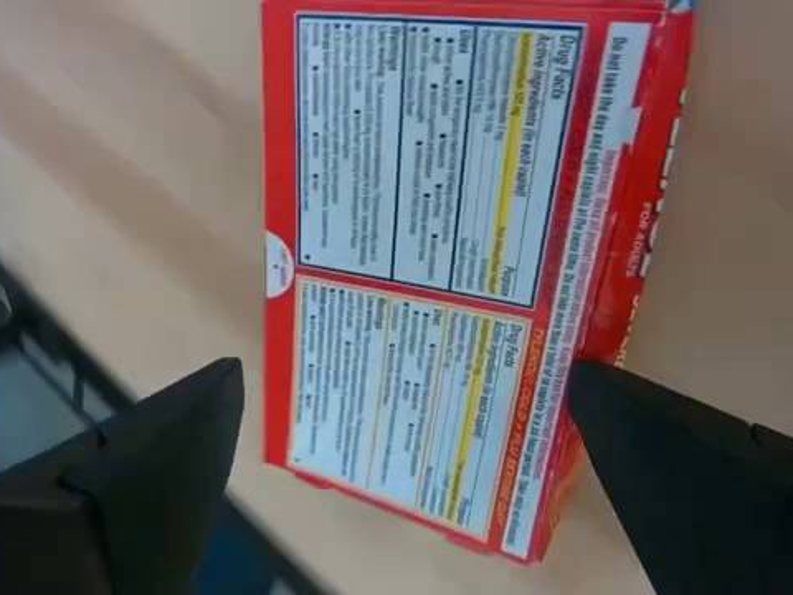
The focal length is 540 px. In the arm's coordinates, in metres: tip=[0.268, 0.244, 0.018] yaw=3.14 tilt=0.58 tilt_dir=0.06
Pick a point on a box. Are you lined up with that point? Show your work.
Box: pixel (471, 118)
Going straight down, the gripper lands at: (457, 361)
Error right in the picture ≈ -0.002 m
Error up in the picture ≈ 0.051 m
Picture right, in the arm's axes = (cos(yaw), sin(yaw)) = (cos(3.14), sin(3.14)) = (-1.000, 0.002)
Picture up, in the arm's axes = (-sin(yaw), cos(yaw)) = (-0.002, -1.000)
Move = error right × picture right + error up × picture up = -0.002 × (-1.000, 0.002) + 0.051 × (-0.002, -1.000) = (0.002, -0.051) m
New position = tip + move = (0.268, 0.244) + (0.002, -0.051) = (0.270, 0.193) m
Distance to move = √(0.002² + (-0.051)²) = 0.051 m
Lined up (within 0.02 m)? 0.051 ≥ 0.02, so no
